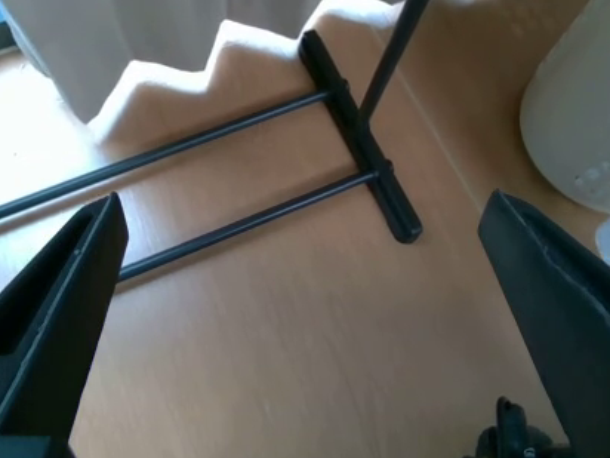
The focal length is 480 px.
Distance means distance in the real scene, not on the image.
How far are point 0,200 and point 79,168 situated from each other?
0.129 metres

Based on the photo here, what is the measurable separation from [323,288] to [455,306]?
0.208m

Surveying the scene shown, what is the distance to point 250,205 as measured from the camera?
776 mm

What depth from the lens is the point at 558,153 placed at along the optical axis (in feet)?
2.573

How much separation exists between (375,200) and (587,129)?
12.36 inches

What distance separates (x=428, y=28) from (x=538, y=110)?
26.5 cm

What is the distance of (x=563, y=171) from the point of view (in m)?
0.797

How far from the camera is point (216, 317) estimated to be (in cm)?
71.5

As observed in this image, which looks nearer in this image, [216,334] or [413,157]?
[216,334]

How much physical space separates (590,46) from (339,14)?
0.431m

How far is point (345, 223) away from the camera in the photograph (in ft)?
2.585

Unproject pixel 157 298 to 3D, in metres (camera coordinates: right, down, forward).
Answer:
(-0.223, 0.105, 0.711)

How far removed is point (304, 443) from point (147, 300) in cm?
30.7

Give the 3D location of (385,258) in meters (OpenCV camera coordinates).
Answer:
(0.125, 0.047, 0.777)

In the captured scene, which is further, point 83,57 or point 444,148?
point 444,148

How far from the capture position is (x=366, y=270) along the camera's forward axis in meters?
0.767

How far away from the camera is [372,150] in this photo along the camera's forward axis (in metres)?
0.798

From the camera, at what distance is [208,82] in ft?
2.745

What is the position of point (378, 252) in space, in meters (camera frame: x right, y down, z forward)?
(0.114, 0.038, 0.779)

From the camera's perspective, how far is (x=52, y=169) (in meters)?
0.747

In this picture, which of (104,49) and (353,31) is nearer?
(104,49)
